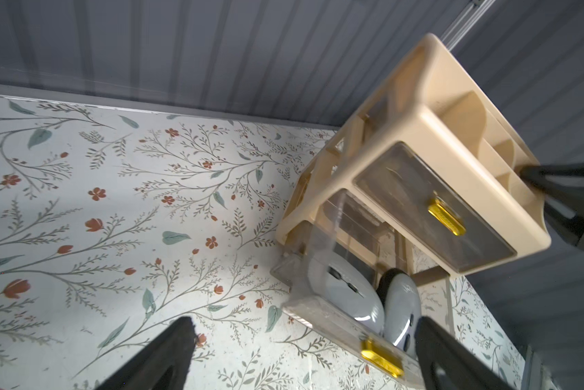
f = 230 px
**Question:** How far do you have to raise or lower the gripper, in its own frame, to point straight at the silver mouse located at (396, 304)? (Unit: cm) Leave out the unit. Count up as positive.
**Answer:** -13.3

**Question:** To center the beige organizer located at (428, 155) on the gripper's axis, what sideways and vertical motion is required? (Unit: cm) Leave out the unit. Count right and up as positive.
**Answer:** 10.3, 3.0

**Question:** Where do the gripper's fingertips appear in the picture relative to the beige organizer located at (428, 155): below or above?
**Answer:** Below

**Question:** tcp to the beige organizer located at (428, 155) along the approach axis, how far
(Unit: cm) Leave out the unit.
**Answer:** 12.2

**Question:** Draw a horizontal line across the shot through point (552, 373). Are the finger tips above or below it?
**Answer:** Above

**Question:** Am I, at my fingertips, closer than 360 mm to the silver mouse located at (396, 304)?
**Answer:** Yes

